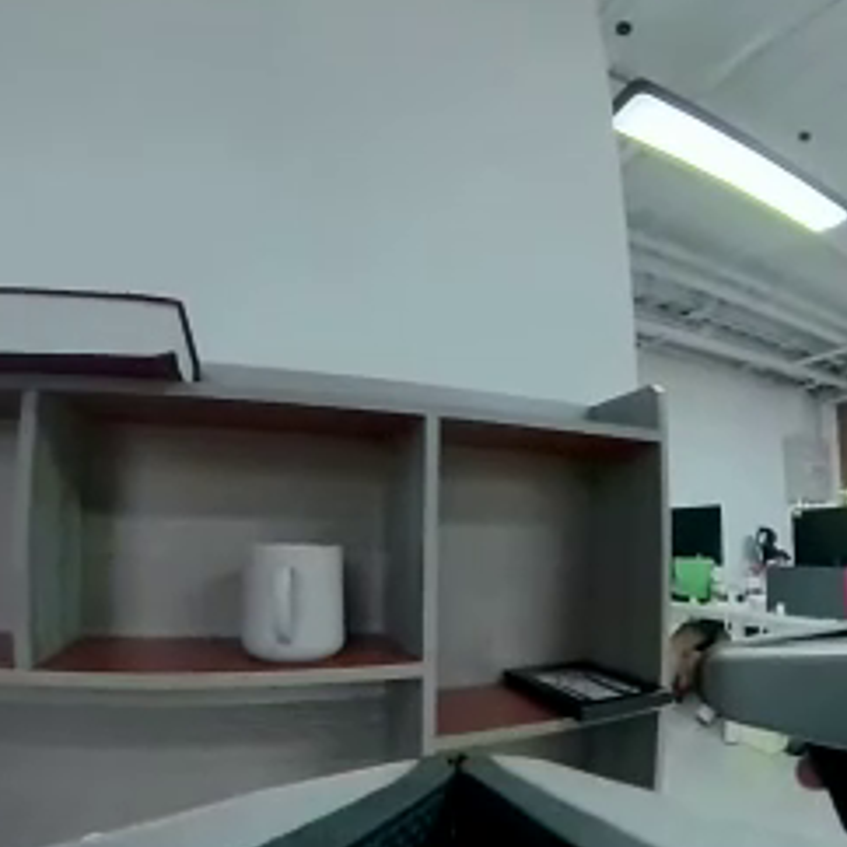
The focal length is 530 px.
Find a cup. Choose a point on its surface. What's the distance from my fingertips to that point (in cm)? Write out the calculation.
Where the fingertips would meet: pixel (503, 745), depth ≈ 11.0 cm
Cup: pixel (288, 600), depth ≈ 38.8 cm
Ahead = object depth - fingertip depth = 38.8 - 11.0 = 27.8 cm
Right of the fingertips ≈ -14.4 cm
Down from the fingertips ≈ 2.2 cm
Straight-line distance = √(ahead² + right² + down²) = √(27.8² + (-14.4)² + 2.2²) = 31.4 cm
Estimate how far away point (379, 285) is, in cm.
55.0
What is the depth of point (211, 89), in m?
0.482
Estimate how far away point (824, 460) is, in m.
4.821
